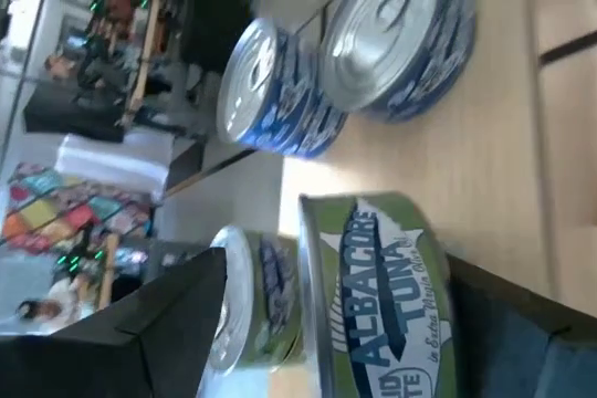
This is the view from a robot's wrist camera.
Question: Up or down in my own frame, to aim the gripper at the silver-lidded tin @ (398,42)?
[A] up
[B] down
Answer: A

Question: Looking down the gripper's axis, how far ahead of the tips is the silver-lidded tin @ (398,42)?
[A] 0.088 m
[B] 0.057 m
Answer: A

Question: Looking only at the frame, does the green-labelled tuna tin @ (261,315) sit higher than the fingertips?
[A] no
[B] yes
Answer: A

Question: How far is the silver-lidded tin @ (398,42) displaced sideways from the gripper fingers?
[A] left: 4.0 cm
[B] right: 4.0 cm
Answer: B

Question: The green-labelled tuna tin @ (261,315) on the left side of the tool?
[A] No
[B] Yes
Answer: B

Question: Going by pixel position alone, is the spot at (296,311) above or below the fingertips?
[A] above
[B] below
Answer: B

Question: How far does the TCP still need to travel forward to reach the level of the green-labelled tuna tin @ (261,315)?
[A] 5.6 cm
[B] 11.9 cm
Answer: A

